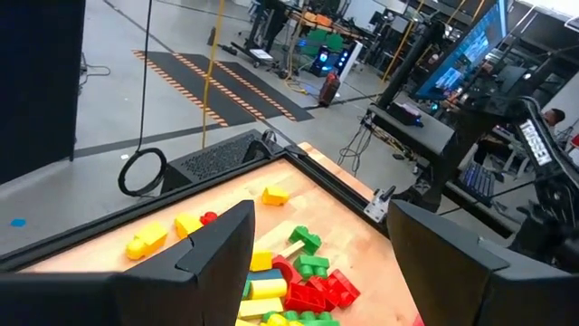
- From the hand camera, give the red block at <304, 298>'s vertical offset from the gripper centerline. Roughly is fine.
- 31 cm down
- The red block at <304, 298> — how far ahead of the fingertips along the approach axis? Roughly is fine.
- 28 cm
